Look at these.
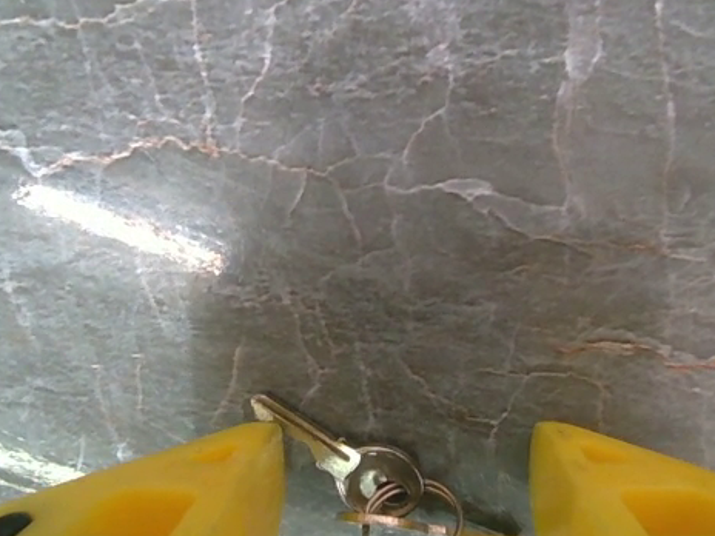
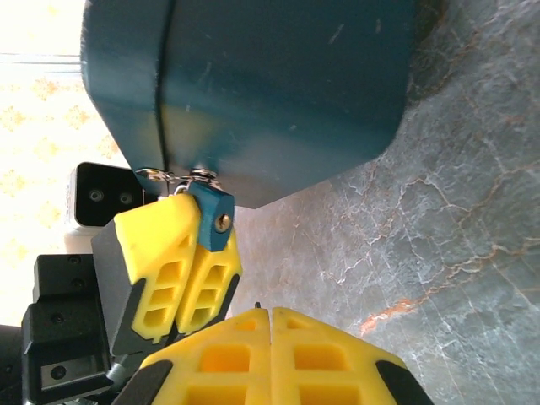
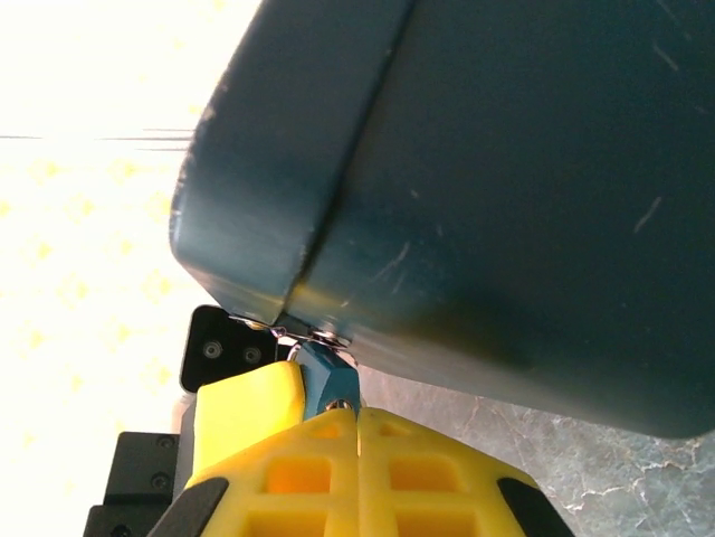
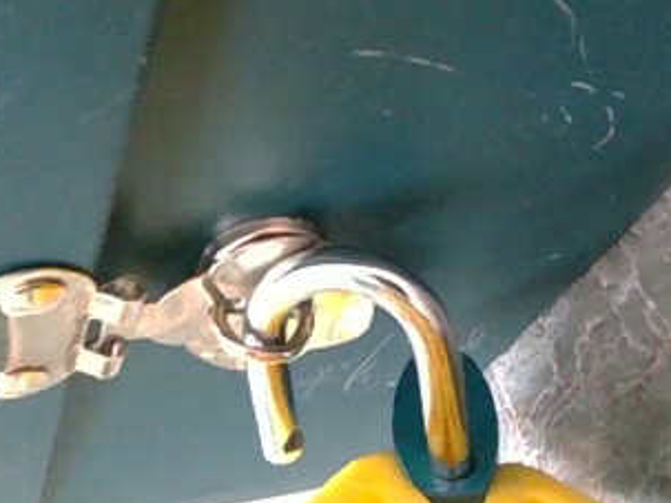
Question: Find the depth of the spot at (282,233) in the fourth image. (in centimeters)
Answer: 8.2 cm

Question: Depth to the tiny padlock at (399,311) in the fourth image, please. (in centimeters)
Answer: 8.1 cm

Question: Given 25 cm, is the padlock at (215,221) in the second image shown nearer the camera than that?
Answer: yes

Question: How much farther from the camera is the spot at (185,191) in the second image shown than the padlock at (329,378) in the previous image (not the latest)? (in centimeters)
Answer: 3.7 cm

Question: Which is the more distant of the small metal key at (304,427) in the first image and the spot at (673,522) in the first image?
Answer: the small metal key at (304,427) in the first image

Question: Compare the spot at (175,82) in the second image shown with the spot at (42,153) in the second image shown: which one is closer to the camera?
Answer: the spot at (175,82) in the second image shown

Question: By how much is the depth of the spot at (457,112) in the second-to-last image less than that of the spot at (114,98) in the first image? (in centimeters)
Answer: 2.8 cm

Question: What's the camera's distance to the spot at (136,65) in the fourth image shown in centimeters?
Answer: 6.0 cm

